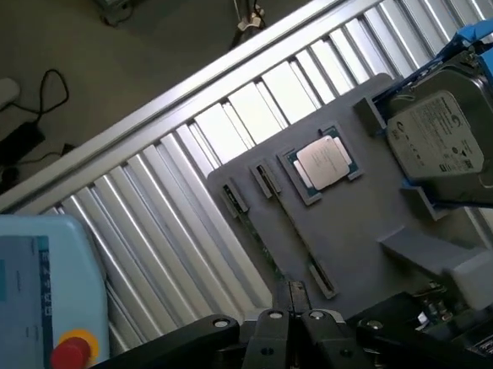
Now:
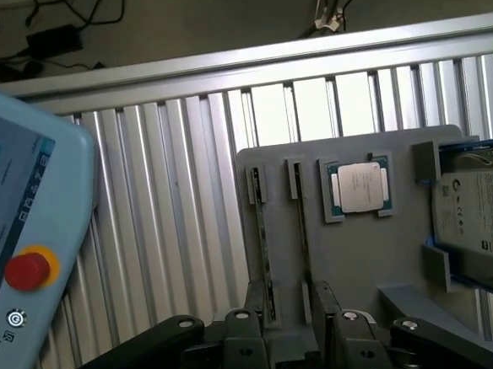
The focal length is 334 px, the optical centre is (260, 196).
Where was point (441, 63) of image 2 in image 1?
[347, 25]
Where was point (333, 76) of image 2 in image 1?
[259, 77]
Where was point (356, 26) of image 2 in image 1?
[279, 10]
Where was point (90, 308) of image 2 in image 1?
hidden
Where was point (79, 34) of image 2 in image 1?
[37, 126]
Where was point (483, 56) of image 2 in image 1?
[381, 3]
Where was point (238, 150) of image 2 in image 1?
[206, 175]
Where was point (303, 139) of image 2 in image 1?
[257, 142]
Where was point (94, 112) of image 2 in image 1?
[71, 196]
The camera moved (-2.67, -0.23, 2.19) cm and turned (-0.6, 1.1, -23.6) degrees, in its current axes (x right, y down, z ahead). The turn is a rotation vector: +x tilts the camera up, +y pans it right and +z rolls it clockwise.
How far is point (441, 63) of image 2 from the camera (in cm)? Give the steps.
In image 1: (347, 25)
Lens distortion: small
Corrected for the turn = (347, 25) rotated by (0.6, -1.1, 23.6) degrees = (402, 70)
Shift in x = 402 - 441 = -39 px
Pixels from centre = 402 - 260 = 142 px
Depth = (focal length × move right - pixels from centre × move ahead) / shift = (334 × (-2.67) - 142 × 2.19) / (-39) = (-891.78 - 310.98) / (-39) = -1202.76 / (-39) = 30.8 cm
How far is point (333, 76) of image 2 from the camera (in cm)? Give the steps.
In image 1: (259, 77)
Lens distortion: small
Corrected for the turn = (259, 77) rotated by (0.6, -1.1, 23.6) degrees = (301, 82)
Shift in x = 301 - 333 = -32 px
Pixels from centre = 301 - 260 = 41 px
Depth = (focal length × move right - pixels from centre × move ahead) / shift = (334 × (-2.67) - 41 × 2.19) / (-32) = (-891.78 - 89.79) / (-32) = -981.57 / (-32) = 30.7 cm
